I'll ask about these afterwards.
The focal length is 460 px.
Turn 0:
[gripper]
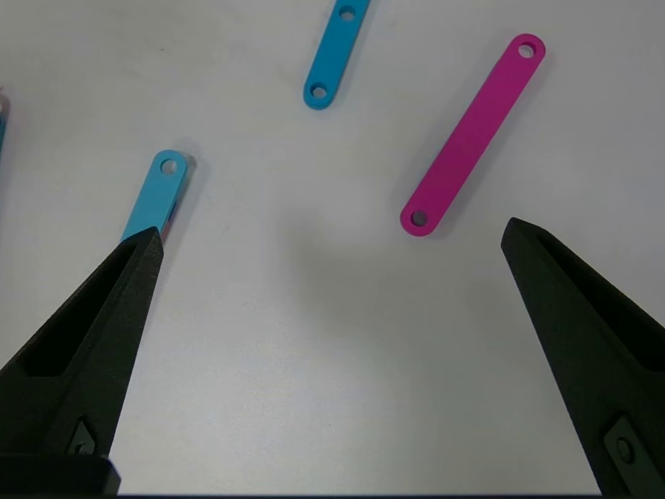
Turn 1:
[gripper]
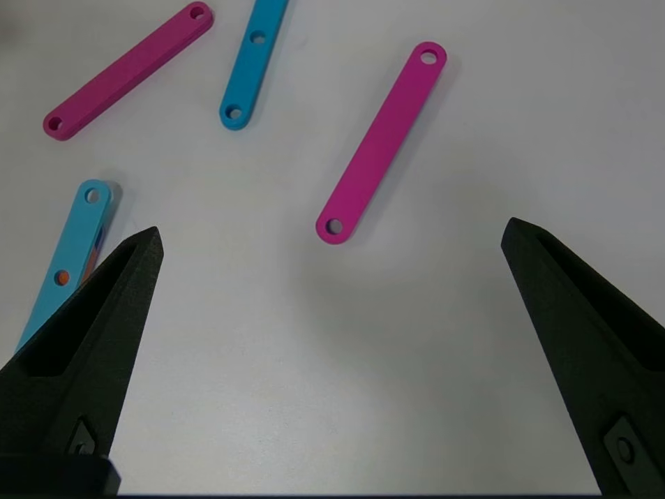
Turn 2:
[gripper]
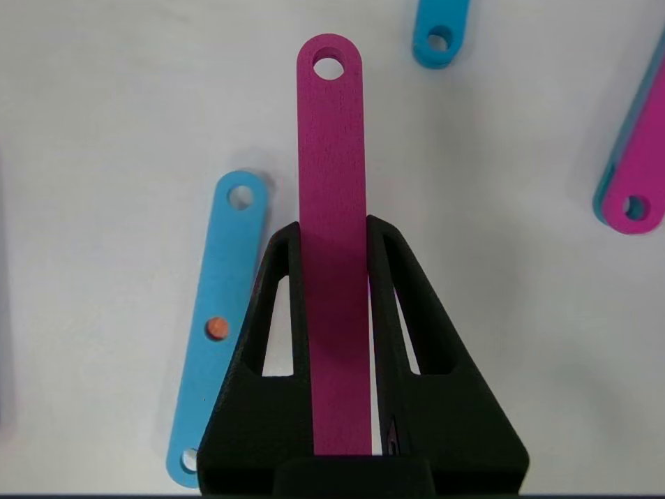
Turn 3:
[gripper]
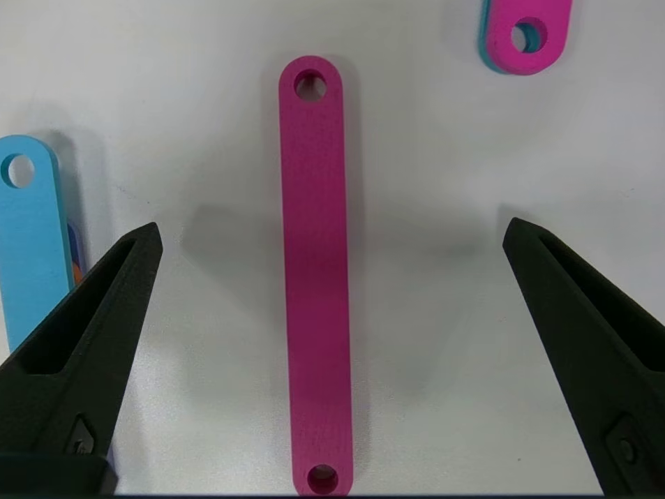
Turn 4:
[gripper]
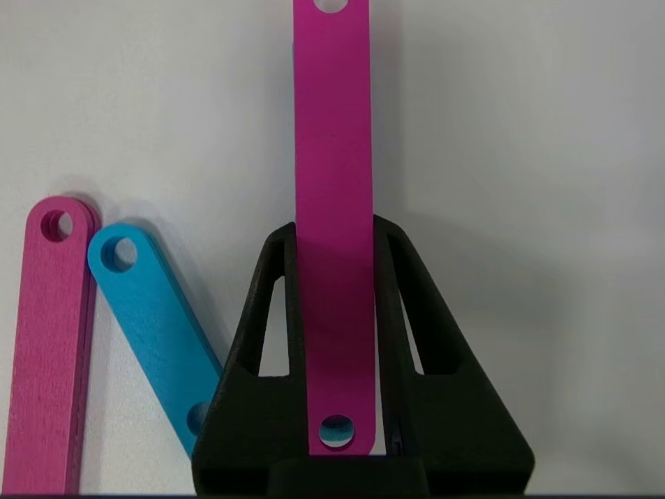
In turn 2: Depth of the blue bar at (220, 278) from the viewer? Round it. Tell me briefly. About 7 in from the camera.
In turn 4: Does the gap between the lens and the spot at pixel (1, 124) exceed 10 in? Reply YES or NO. NO.
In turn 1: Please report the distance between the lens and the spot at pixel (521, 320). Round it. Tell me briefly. Looks like 10 in.
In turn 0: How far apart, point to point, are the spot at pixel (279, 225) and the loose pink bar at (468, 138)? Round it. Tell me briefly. 4 in
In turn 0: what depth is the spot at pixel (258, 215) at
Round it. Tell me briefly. The depth is 10 in.
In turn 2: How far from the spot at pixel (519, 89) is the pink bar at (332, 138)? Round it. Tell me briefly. About 4 in.
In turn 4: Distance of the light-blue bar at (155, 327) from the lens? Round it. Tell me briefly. 5 in or so.
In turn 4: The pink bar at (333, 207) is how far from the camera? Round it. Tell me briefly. About 4 in from the camera.
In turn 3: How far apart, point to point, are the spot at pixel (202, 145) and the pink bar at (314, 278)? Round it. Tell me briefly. That's roughly 2 in.
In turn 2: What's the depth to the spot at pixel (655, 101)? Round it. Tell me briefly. Its depth is about 7 in.
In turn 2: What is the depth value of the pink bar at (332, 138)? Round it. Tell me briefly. Somewhere near 5 in.
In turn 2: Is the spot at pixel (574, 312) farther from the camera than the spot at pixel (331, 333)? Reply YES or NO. YES.
